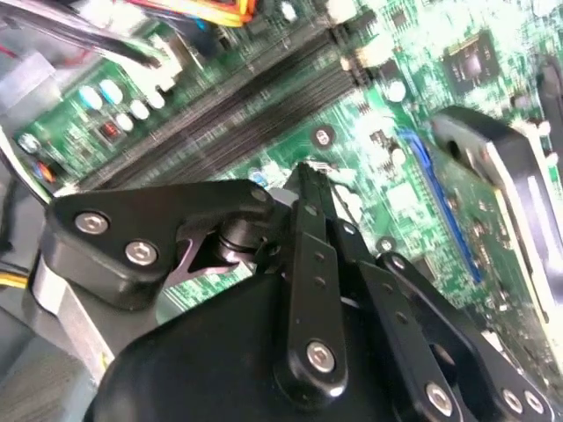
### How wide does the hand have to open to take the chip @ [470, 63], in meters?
0.022 m

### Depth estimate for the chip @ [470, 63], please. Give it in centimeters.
15.4 cm

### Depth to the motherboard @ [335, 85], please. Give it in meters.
0.152 m

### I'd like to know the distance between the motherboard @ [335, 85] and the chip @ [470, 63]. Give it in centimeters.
6.2 cm

